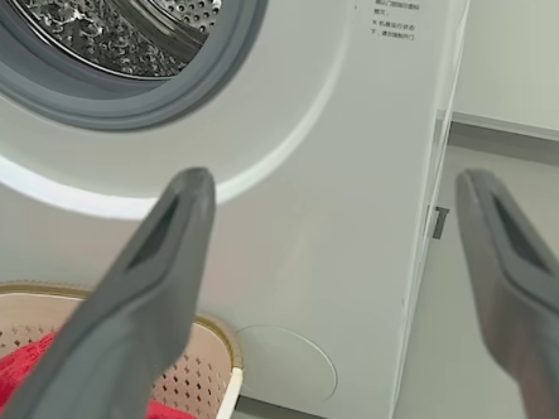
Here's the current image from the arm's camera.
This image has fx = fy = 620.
Operator: Guess how far the spot at pixel column 174, row 20 is from the lens. Measure in millimetres. Digits only.
Robot: 741
Operator: What depth does the camera see the spot at pixel column 283, row 87 at in millimetres? Digits only.
Robot: 400
Operator: I need to know: is the spot at pixel column 376, row 154 nearer the camera than the spot at pixel column 106, row 333 is? Write 1 for yes and 0 for no.
Robot: 0
Operator: Need to know if the spot at pixel column 265, row 346 is further from the camera than the spot at pixel column 540, row 6. Write 1 for yes and 0 for no.
Robot: 0
Operator: Next, the distance between the spot at pixel column 376, row 154 and the spot at pixel column 372, row 253. Measure in millimetres. Digits only.
Robot: 79
Operator: In this picture, how far from the camera is the spot at pixel column 372, row 253 in millimetres? Digits only.
Robot: 436
